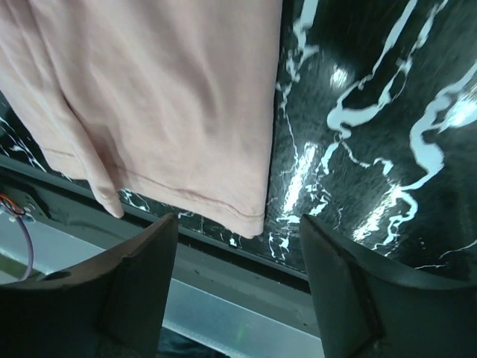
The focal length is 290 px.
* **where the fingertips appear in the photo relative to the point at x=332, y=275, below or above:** above
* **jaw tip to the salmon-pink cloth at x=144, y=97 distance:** 9.6 cm
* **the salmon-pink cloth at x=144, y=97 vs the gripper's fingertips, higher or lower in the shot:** higher
